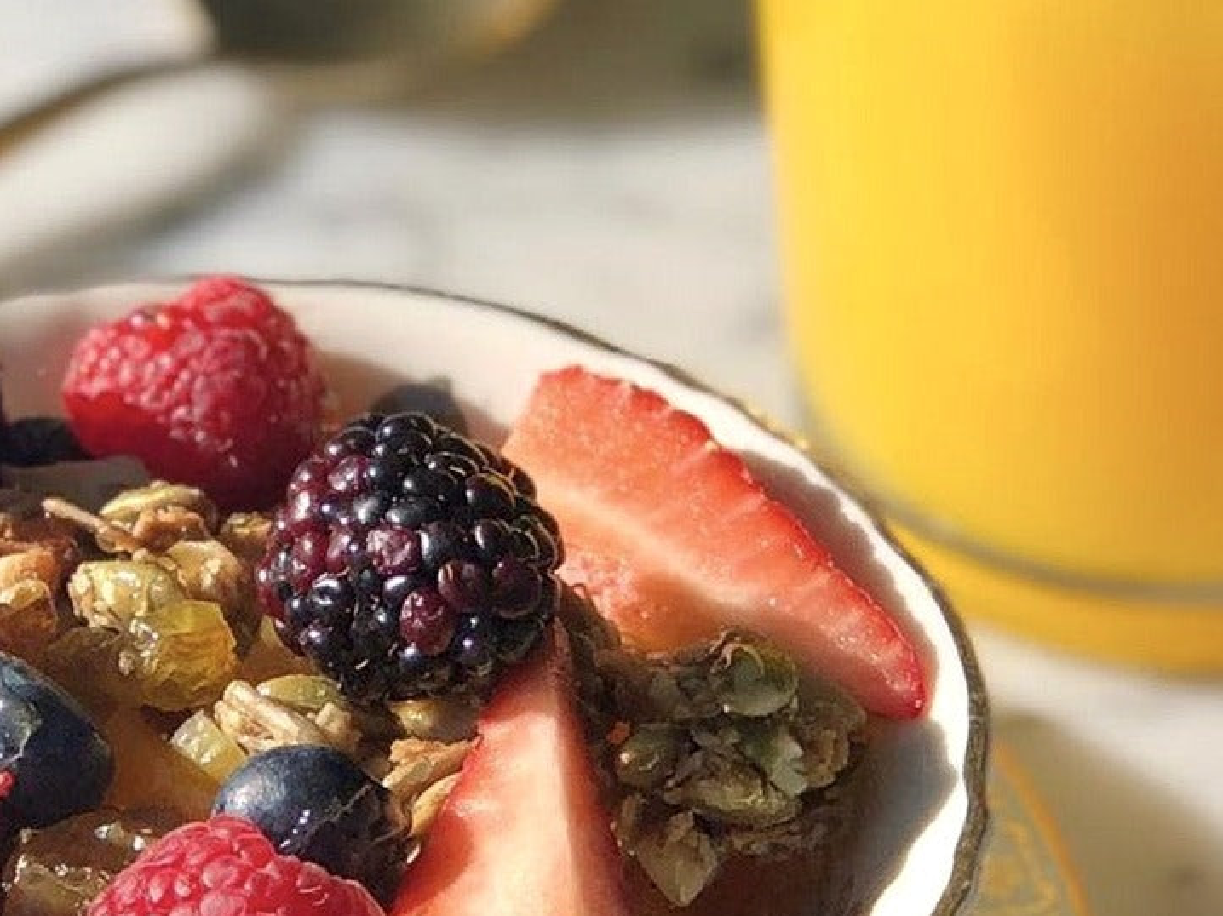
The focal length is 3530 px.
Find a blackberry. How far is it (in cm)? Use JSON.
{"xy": [411, 559], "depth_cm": 24.6}
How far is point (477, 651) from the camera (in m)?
0.25
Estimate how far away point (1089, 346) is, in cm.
32.0
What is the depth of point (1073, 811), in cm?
32.7
